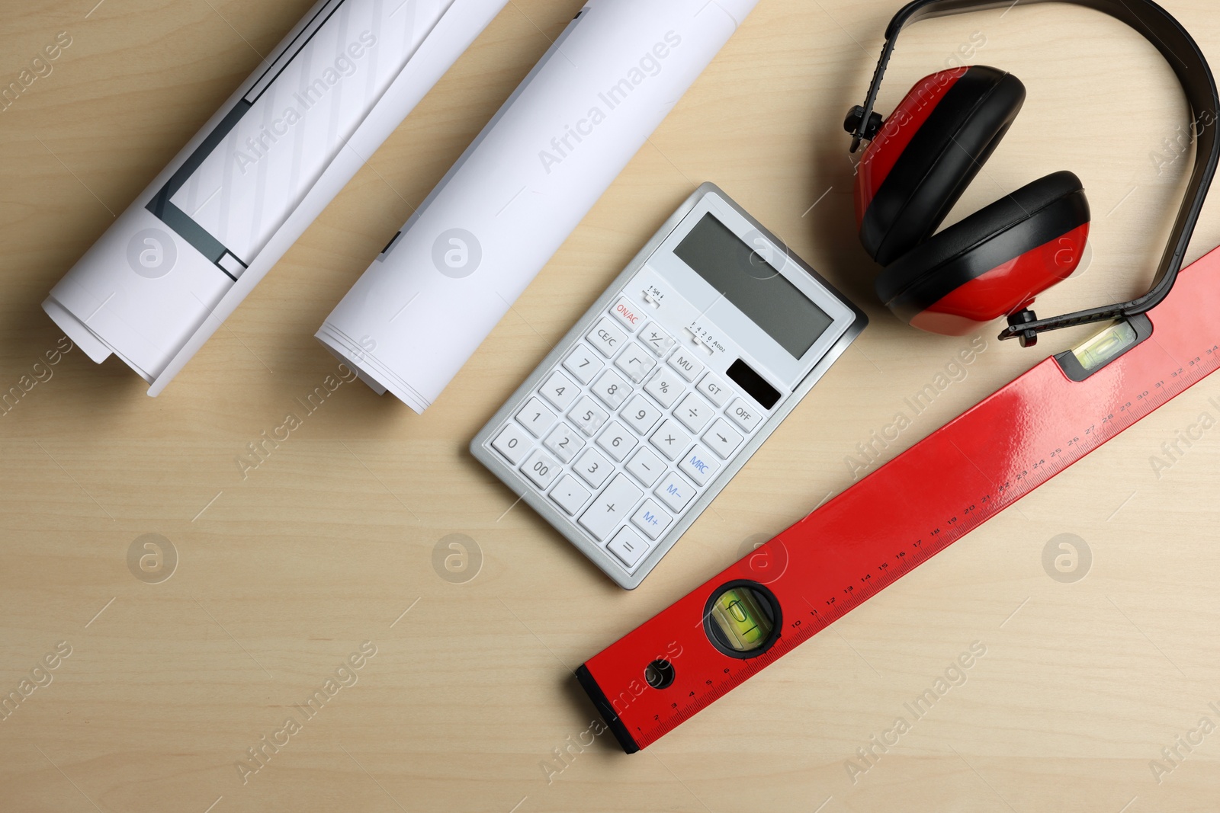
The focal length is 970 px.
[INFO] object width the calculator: 10.8 cm.
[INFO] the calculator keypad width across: 9.4 cm.
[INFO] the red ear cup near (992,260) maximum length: 9.9 cm.
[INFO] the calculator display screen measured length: 8.3 cm.
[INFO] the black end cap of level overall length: 5.0 cm.
